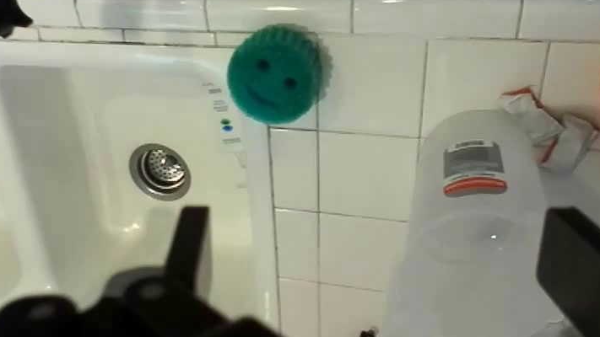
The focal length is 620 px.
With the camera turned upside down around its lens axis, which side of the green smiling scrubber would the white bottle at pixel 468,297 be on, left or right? Left
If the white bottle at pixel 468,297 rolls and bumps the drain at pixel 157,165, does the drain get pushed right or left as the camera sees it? Left
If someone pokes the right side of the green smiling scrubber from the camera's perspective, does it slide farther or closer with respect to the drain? Closer
